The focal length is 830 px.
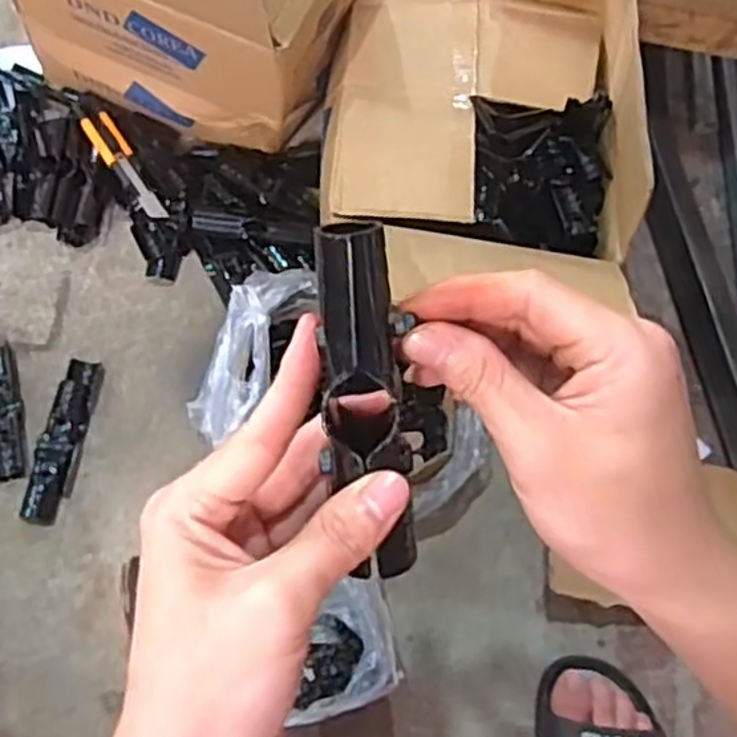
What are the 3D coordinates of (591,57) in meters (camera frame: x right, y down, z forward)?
(0.239, -0.338, 0.863)

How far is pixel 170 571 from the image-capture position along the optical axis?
0.977 feet

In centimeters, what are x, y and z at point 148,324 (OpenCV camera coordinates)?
(-23.1, -5.2, 86.3)

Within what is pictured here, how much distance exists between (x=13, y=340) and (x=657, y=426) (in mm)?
725

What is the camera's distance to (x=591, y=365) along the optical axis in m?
0.294

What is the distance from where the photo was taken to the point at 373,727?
776 millimetres

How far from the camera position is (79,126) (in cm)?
89.3

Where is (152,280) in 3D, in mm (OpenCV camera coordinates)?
(-232, -99, 877)

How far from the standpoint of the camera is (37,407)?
32.52 inches

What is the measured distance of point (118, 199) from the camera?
2.907 feet

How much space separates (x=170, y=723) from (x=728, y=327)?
751 mm

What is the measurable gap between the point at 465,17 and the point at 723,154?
35.1cm

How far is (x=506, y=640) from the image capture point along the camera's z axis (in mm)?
812

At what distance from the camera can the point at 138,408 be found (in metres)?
0.843

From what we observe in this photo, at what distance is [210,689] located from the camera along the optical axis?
281 mm

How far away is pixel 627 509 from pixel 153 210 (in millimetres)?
678
